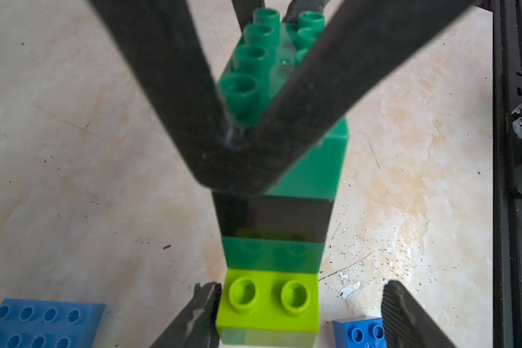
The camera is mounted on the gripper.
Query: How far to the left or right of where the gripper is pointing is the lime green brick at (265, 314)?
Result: 10 mm left.
